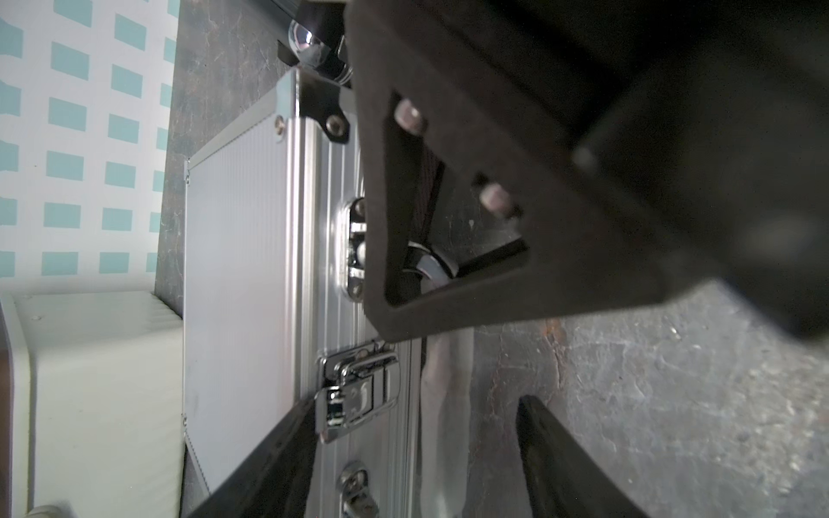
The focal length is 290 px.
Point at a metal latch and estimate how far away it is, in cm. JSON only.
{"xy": [358, 373], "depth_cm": 10.5}
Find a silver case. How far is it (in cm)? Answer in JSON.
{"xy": [272, 315], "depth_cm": 10.6}
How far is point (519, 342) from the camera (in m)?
0.151
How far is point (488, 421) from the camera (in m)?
0.160
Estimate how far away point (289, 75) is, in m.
0.094
